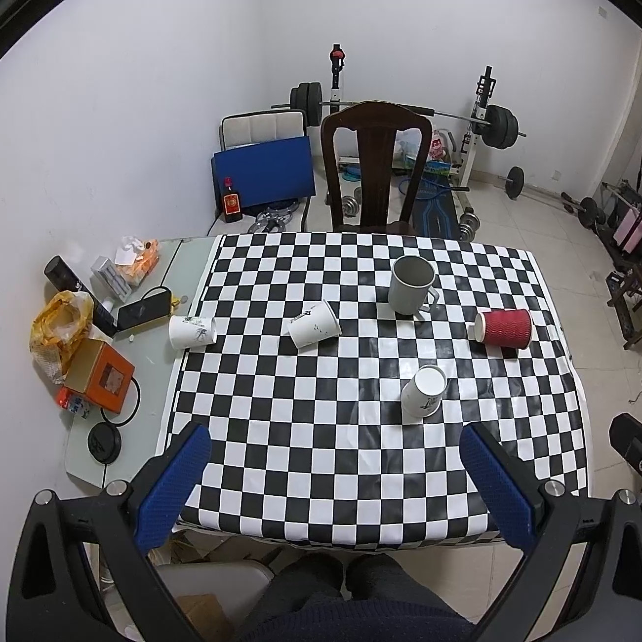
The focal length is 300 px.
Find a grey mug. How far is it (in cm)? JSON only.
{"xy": [411, 272], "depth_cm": 57.8}
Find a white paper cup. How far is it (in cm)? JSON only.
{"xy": [318, 324], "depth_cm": 53.2}
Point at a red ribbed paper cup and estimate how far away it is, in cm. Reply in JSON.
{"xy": [507, 328], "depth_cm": 51.6}
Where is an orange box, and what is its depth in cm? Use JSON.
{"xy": [99, 373], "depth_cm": 43.7}
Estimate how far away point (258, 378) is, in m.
0.543
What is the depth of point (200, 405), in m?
0.514
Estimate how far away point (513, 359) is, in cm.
55.0
